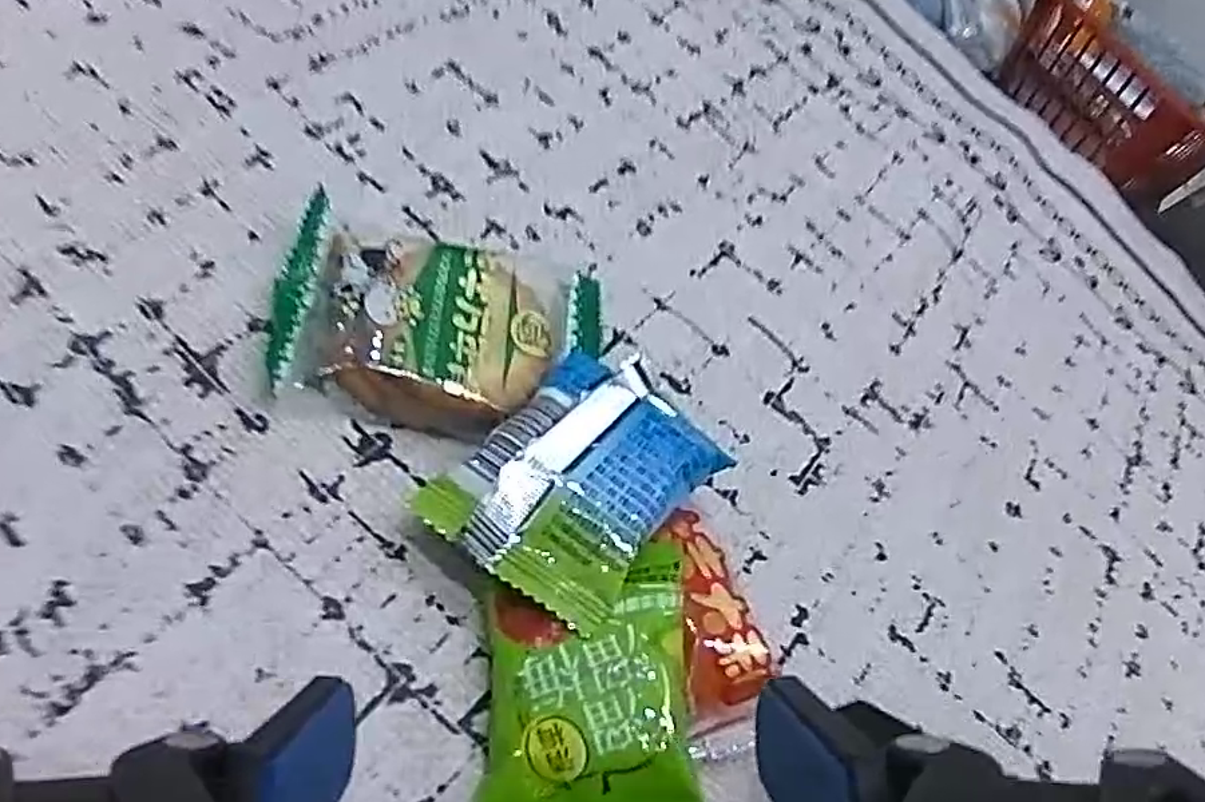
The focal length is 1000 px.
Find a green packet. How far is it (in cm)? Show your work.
Position in the image: (586, 722)
Edges: (491, 705), (685, 688)
Size in the image = √((685 - 491)² + (705 - 688)²) = 195 px
Actual size ≈ 4.0 cm
Depth = focal length · actual size / size in the image = 1000 · 4.0 / 195 = 20.5 cm
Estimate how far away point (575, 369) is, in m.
0.233
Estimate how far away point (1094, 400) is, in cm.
35.1
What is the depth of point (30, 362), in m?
0.204
